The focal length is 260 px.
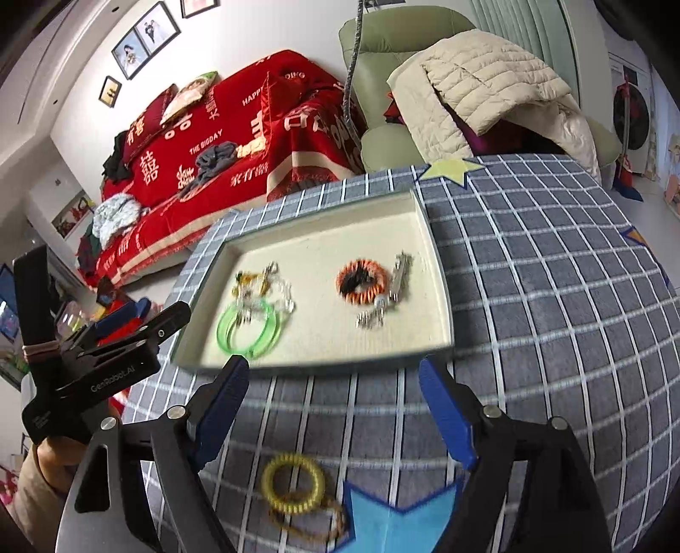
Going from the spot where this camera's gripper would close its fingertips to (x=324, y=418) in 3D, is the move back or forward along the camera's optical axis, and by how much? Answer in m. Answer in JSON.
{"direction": "forward", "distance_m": 0.067}

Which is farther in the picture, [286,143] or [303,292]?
[286,143]

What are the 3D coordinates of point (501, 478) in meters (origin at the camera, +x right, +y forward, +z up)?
(0.044, 0.044, -0.049)

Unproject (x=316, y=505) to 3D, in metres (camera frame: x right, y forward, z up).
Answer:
(-0.011, 0.141, -0.153)

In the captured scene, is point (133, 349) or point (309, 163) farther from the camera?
point (309, 163)

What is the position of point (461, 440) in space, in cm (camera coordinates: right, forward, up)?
(4.1, 6.6, -4.8)

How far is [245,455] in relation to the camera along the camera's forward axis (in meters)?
0.193

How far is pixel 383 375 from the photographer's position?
20.2 centimetres

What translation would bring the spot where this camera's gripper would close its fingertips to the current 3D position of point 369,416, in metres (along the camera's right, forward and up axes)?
(0.027, 0.056, -0.061)

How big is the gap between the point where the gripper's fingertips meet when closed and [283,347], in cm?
13.6

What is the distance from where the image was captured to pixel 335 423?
0.624 feet

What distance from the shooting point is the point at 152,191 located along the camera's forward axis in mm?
1649

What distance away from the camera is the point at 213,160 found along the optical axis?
121.0 cm

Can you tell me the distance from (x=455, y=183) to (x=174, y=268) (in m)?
1.862

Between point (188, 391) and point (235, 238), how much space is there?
233 mm

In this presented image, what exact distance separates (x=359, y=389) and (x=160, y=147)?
213.9cm

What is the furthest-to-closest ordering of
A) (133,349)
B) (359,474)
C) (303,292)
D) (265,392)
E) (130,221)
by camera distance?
(130,221)
(303,292)
(265,392)
(359,474)
(133,349)

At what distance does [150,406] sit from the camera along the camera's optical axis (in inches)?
10.52

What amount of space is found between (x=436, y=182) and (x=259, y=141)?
1.250 metres

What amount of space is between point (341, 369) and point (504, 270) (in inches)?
7.16

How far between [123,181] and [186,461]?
263.3 centimetres

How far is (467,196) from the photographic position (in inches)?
11.91

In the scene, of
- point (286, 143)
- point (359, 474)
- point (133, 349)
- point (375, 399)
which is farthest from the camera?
point (286, 143)

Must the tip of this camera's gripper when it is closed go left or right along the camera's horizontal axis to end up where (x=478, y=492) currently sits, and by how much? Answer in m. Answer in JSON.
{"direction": "right", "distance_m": 0.035}

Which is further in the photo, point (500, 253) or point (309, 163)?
point (309, 163)

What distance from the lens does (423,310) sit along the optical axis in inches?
8.88

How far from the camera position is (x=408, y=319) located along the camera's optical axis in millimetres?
226
